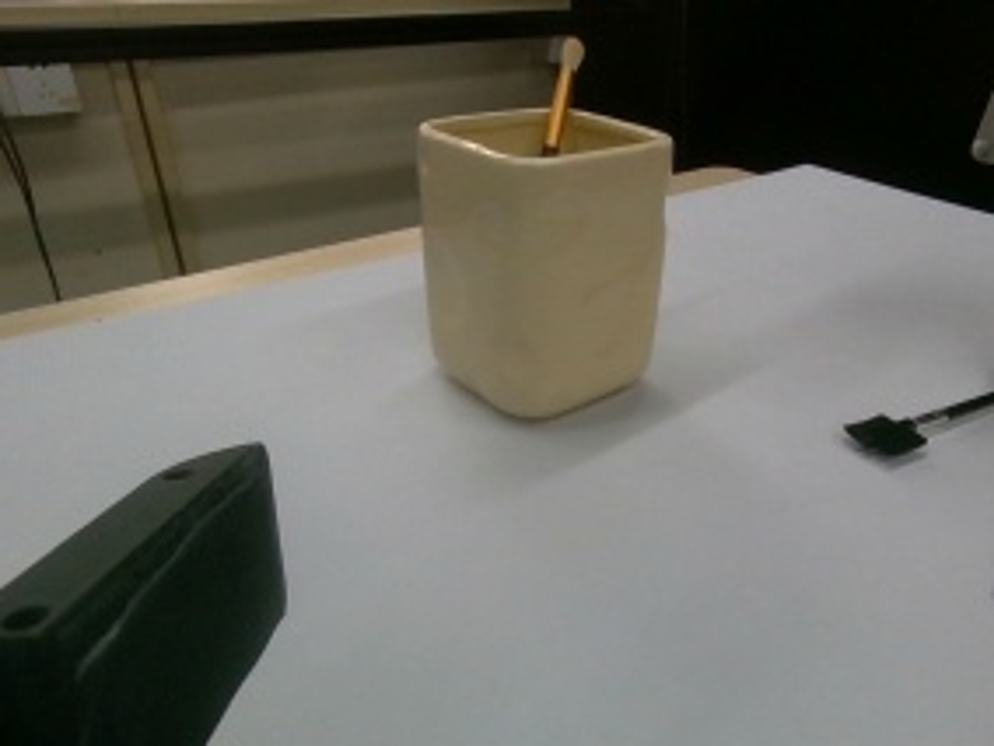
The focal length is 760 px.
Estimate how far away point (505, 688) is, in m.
0.20
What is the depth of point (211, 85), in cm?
132.5
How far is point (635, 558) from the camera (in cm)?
24.9
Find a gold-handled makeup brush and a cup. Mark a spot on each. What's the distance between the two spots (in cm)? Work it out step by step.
Gold-handled makeup brush: pixel (572, 57), depth ≈ 32.9 cm
Cup: pixel (544, 225), depth ≈ 26.7 cm
Offset across the image ≈ 9.0 cm
Depth offset = 32.9 - 26.7 = 6.2 cm
Straight-line distance = √(offset across the image² + depth offset²) = √(9.0² + 6.2²) = 10.9 cm
